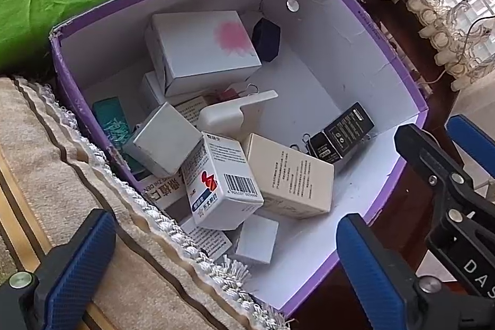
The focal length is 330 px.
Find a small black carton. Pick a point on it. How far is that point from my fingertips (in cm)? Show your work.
Where the fingertips would meet: at (223, 211), depth ≈ 13.1 cm
Small black carton: at (342, 133), depth ≈ 35.4 cm
Ahead = object depth - fingertip depth = 35.4 - 13.1 = 22.3 cm
Right of the fingertips ≈ 13.4 cm
Down from the fingertips ≈ -2.6 cm
Distance = √(ahead² + right² + down²) = √(22.3² + 13.4² + (-2.6)²) = 26.1 cm
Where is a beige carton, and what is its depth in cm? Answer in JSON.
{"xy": [291, 181], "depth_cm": 29.0}
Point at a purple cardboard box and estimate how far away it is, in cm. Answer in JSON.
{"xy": [363, 25], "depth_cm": 34.3}
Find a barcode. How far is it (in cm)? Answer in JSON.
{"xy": [243, 185], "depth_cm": 24.4}
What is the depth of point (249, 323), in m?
0.107
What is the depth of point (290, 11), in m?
0.402
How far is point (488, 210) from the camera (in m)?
0.104
